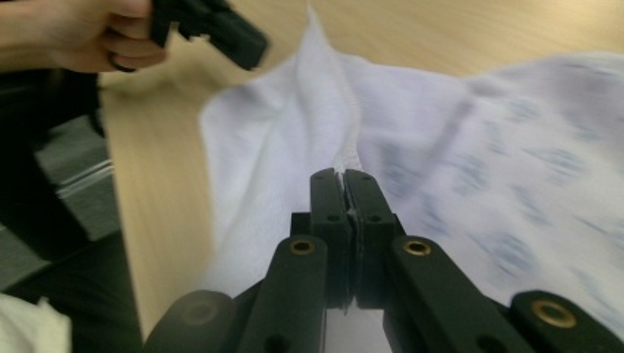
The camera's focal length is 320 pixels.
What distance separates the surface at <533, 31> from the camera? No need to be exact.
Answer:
29 centimeters.
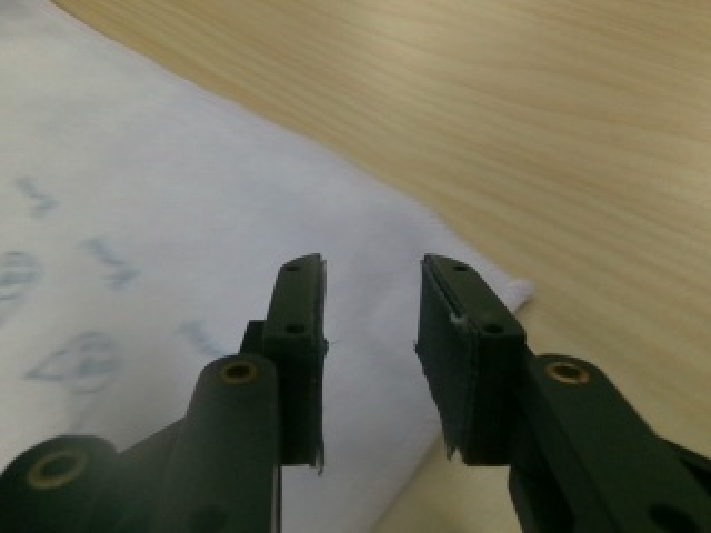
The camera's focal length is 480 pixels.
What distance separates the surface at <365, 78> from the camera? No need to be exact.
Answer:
22 centimeters.
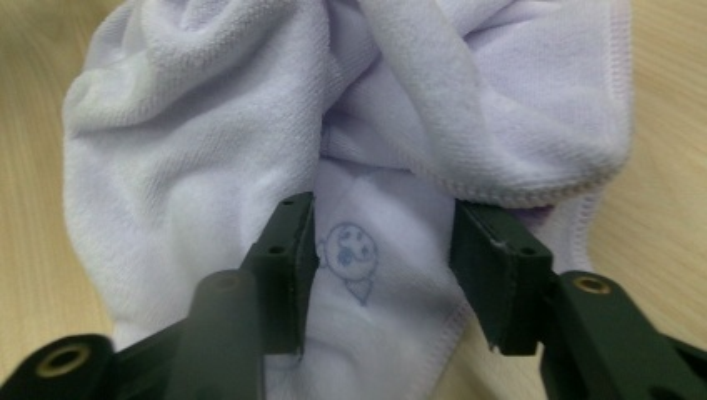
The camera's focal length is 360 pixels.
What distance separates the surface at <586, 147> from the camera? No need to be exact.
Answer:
8 centimeters.
